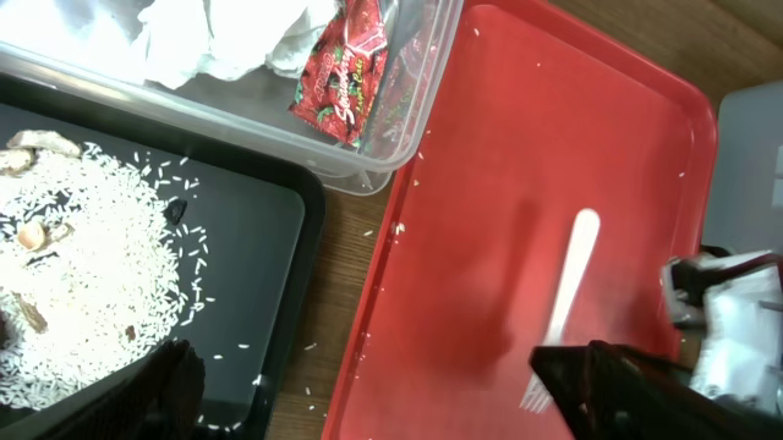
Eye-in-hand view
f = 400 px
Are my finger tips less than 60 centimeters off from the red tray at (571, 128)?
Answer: yep
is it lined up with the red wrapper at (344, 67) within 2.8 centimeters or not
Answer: nope
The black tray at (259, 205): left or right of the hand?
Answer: left
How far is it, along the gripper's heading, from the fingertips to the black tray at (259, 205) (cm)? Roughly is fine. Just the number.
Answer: 17
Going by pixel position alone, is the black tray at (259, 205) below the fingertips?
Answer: nope
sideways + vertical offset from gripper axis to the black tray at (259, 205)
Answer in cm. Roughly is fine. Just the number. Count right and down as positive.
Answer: -9, 4
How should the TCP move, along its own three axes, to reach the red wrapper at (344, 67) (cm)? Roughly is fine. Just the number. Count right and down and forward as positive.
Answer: -3, -5, 22
